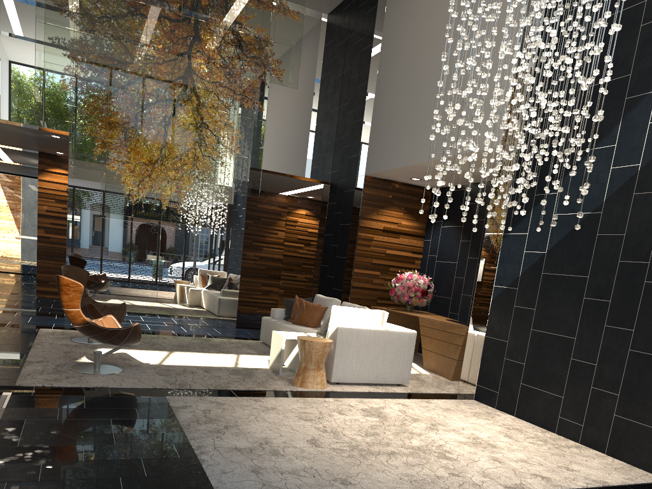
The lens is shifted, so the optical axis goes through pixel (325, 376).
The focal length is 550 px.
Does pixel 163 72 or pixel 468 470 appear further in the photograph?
pixel 163 72

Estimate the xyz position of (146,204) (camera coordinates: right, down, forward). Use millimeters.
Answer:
(-2642, -2522, 8063)

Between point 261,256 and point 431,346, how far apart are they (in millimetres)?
6275

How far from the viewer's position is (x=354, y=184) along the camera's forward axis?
9180mm

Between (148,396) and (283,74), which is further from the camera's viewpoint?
(283,74)

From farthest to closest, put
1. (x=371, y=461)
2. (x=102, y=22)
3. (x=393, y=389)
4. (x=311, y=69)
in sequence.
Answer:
(x=311, y=69) > (x=102, y=22) > (x=393, y=389) > (x=371, y=461)

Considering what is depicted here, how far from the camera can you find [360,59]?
9.11m

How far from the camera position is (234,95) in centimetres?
821

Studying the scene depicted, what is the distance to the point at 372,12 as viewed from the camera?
8769 millimetres

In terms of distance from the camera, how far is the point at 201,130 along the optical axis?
26.7ft

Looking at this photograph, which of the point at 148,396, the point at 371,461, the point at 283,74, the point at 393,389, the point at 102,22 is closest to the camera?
the point at 371,461

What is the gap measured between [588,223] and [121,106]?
20.8ft

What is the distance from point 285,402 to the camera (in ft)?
16.8

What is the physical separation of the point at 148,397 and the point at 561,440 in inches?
146

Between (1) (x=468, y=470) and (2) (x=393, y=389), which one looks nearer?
(1) (x=468, y=470)

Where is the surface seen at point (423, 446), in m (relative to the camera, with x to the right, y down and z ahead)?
(0.76, 0.55, 4.31)

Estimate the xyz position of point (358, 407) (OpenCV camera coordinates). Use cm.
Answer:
(31, 30, 527)

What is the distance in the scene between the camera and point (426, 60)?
7.34m

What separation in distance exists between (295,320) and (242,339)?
4.28 feet

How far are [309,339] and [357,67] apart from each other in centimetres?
587

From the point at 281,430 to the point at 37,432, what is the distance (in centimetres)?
169

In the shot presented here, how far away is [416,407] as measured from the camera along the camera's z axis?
5.58 metres

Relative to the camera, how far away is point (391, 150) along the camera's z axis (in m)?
8.11
